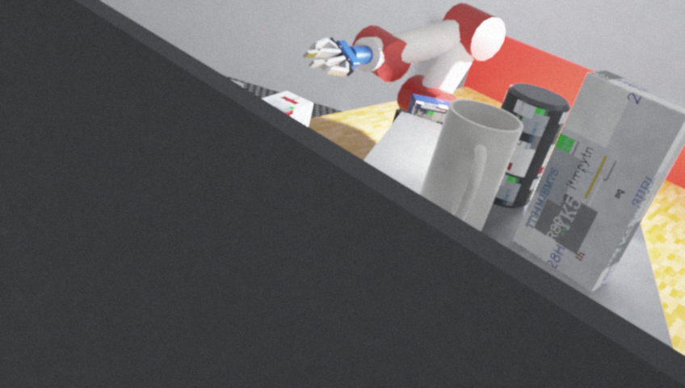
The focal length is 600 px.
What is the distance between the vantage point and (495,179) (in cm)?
55.6

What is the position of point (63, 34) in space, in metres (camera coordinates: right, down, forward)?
(-0.224, -0.128, 0.484)

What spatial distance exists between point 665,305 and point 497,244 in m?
1.07

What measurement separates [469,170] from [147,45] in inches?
11.56

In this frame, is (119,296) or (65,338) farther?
(65,338)

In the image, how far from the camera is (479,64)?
2.11 meters

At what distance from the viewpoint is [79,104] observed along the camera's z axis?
1.619 feet

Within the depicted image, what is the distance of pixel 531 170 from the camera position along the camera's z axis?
629mm

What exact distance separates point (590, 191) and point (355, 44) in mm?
922

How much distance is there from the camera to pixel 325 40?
1.25m

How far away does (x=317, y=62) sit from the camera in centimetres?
118.8

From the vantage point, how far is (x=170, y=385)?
0.50m

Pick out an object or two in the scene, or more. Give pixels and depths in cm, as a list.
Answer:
- mug [461, 155]: 54.3 cm
- box [602, 177]: 51.7 cm
- can [533, 141]: 61.2 cm

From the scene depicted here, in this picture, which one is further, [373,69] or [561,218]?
[373,69]

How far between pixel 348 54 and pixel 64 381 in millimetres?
845

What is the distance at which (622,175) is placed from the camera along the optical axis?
504 mm

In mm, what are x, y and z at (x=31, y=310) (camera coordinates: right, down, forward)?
(-354, 133, 687)

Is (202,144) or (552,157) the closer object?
(202,144)
